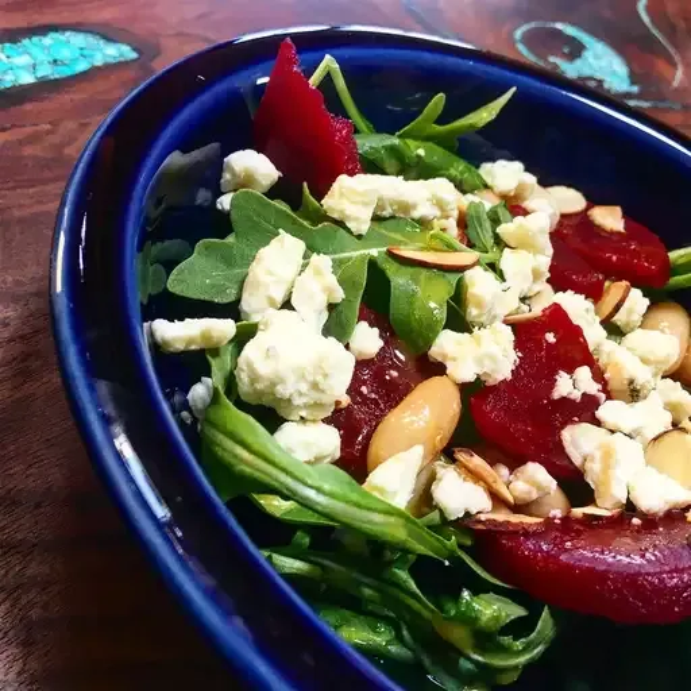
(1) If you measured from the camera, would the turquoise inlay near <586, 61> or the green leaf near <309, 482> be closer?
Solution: Between the green leaf near <309, 482> and the turquoise inlay near <586, 61>, the nearer to the camera turns out to be the green leaf.
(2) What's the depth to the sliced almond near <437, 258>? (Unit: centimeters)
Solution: The distance from the camera to the sliced almond near <437, 258> is 29.1 cm.
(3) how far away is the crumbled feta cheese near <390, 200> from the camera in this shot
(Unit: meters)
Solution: From where the picture was taken, the crumbled feta cheese near <390, 200> is about 0.296 m away.
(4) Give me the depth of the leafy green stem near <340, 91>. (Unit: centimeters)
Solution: From the lens, the leafy green stem near <340, 91> is about 31.7 cm away.
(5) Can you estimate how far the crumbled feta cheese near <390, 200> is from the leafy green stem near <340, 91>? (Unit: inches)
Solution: A straight line from the leafy green stem near <340, 91> to the crumbled feta cheese near <390, 200> would be 1.4 in long.
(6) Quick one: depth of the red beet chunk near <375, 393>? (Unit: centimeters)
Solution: The red beet chunk near <375, 393> sits 27.6 cm from the camera.
